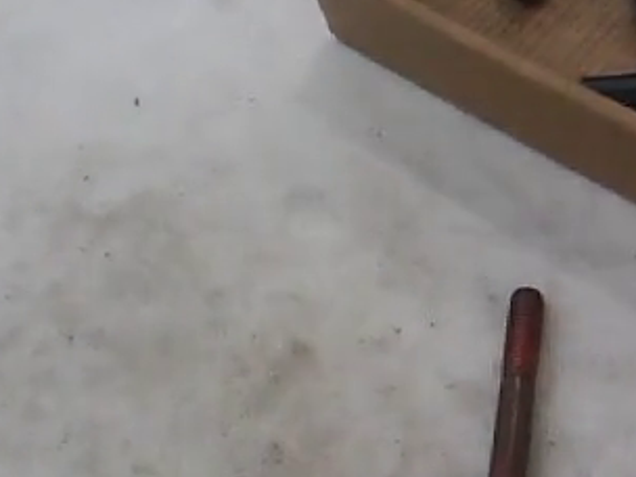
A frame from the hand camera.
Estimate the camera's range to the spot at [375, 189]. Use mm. 323 mm.
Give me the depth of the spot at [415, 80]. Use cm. About 33.9 cm.
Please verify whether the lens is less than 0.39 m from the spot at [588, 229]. Yes.
